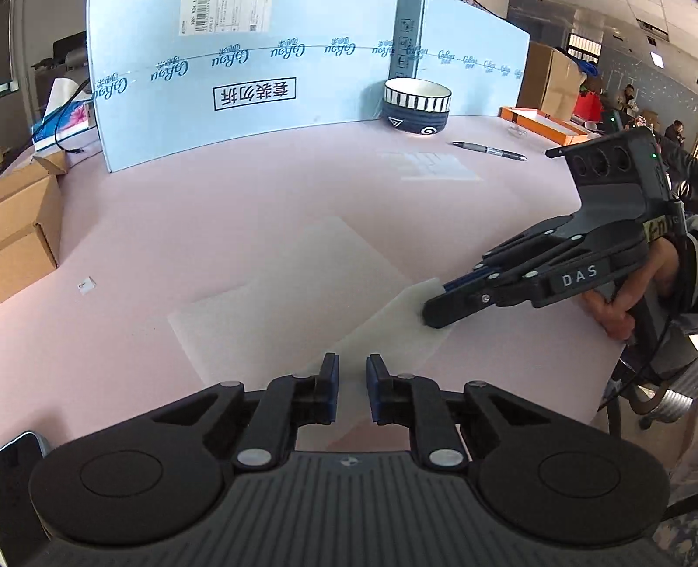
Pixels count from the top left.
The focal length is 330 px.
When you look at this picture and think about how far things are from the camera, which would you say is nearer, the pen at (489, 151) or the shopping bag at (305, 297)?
The shopping bag
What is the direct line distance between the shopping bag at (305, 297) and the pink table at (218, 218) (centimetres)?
13.0 centimeters
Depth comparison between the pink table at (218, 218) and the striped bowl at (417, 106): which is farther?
The striped bowl
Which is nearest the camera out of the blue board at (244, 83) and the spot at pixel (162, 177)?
The spot at pixel (162, 177)
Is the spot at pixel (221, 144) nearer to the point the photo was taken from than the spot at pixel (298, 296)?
No
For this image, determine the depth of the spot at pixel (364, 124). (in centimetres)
53.2 centimeters
